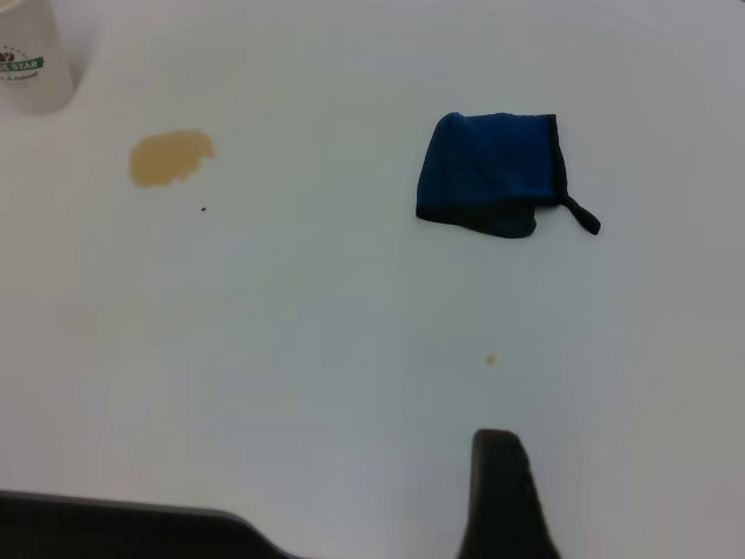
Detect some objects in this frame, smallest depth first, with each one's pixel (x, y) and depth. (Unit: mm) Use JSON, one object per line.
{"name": "blue cloth", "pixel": [490, 175], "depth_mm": 598}
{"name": "white paper cup", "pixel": [35, 75], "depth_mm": 612}

